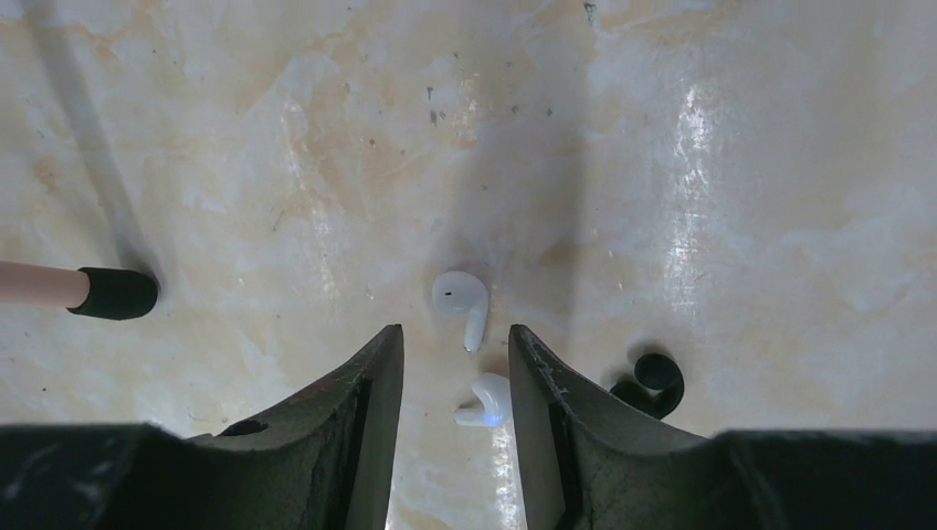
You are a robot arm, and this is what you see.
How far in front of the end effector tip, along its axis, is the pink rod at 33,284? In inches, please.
~0.6 inches
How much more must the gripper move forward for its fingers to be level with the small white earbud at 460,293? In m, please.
~0.021 meters
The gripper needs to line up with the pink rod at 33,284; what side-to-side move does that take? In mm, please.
left by 138 millimeters
